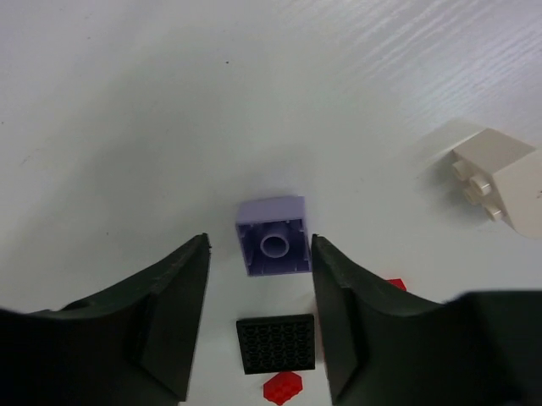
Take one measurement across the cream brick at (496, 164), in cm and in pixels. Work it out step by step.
True size ~ 4.1 cm
Endpoints: (496, 130), (496, 221)
Size in the image = 221 - 130 = 91 px
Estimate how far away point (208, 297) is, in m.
0.20
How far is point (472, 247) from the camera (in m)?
0.18
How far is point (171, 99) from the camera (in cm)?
14.4
